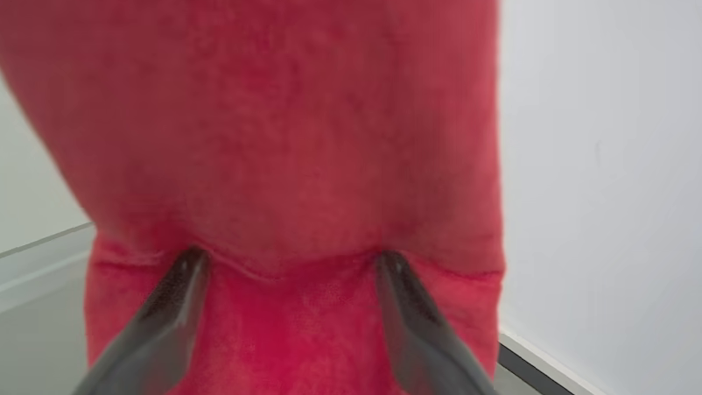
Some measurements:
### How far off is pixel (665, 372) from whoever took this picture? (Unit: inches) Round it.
I'd say 17 in.

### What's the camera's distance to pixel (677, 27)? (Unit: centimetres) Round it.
Around 38 cm.

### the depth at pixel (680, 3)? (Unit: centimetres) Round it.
Looks like 37 cm.

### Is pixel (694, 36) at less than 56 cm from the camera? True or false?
true

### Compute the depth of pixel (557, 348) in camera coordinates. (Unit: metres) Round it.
0.51 m.

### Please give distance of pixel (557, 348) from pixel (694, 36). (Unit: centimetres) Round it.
34 cm or so.

